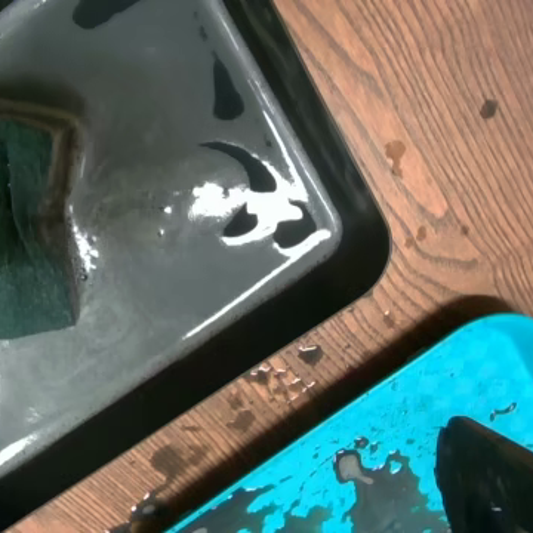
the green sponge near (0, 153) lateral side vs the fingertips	left
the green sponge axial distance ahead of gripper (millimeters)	108
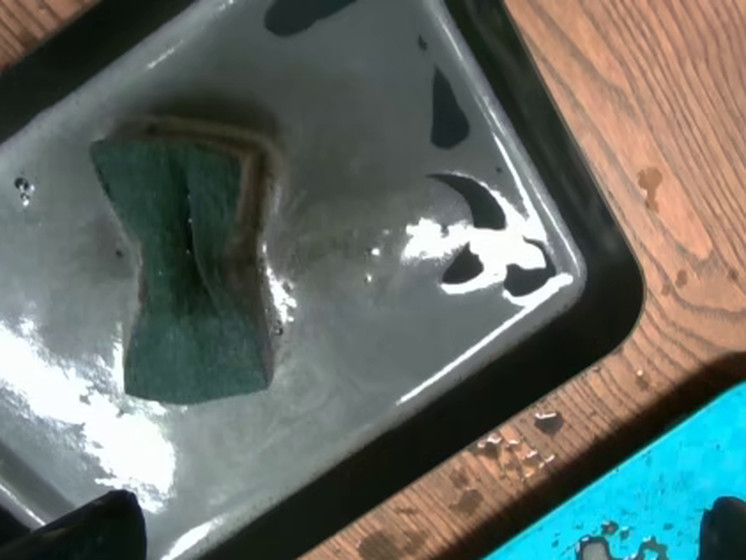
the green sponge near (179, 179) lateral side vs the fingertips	left
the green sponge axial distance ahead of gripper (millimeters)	109
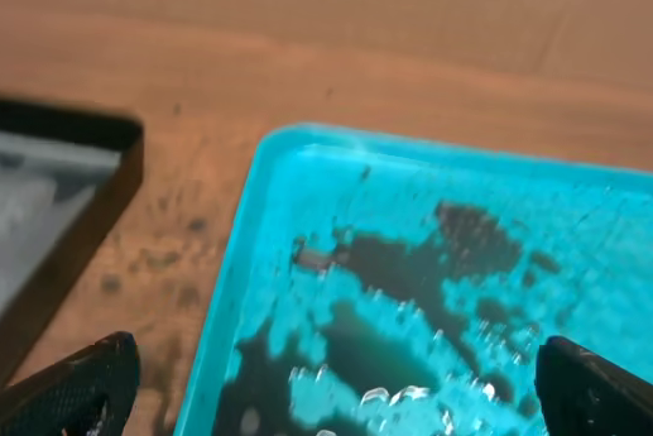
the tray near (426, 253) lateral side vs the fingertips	right
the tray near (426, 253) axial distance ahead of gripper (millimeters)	170
